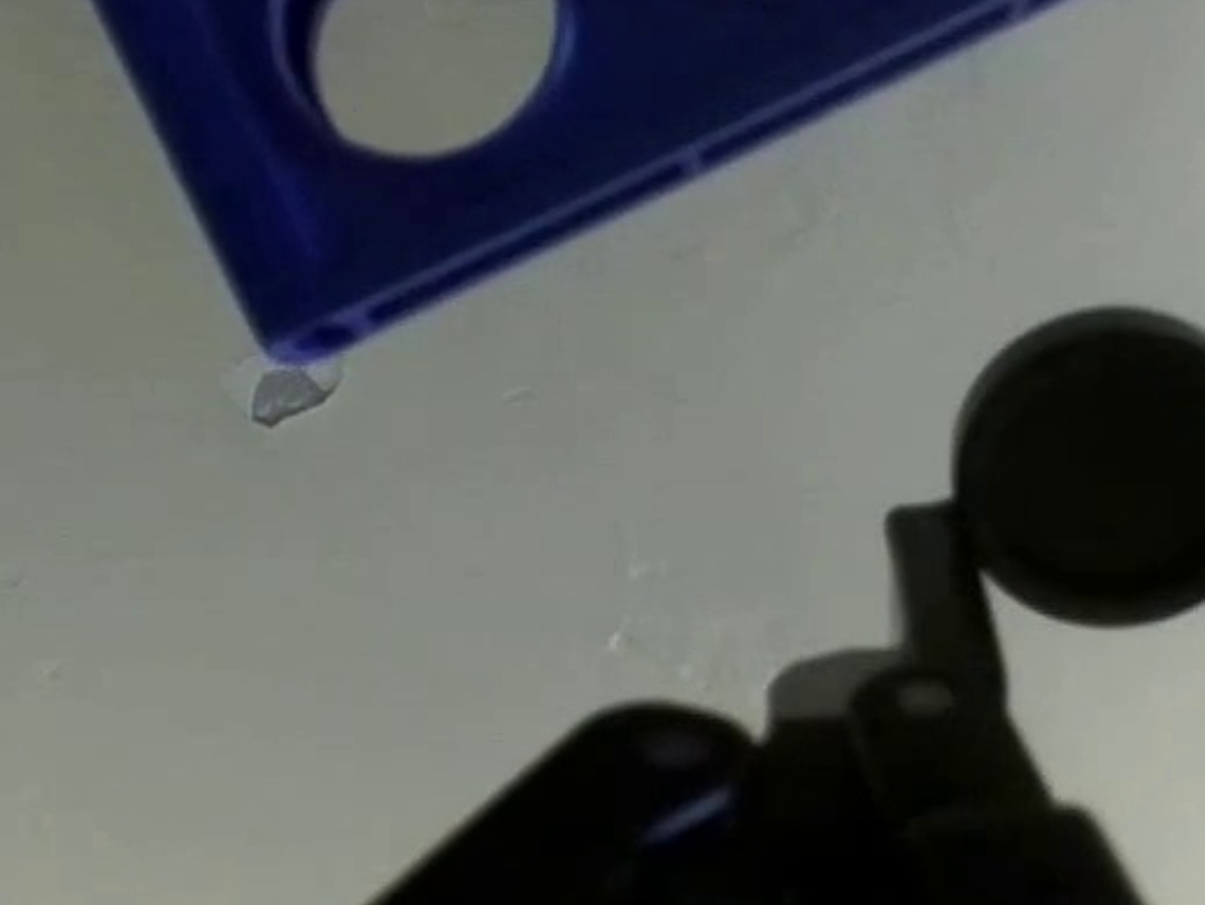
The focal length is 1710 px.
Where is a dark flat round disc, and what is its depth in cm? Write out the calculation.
Position in the image: (1117, 461)
Edges: (1118, 308), (1118, 626)
Size in pixels = 626 - 308 = 318 px
True size ≈ 3.2 cm
Distance = focal length * true size / size in pixels = 1710 * 3.2 / 318 = 17.2 cm
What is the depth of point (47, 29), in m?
0.31
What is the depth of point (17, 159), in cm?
30.5
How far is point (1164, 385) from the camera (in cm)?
16.9
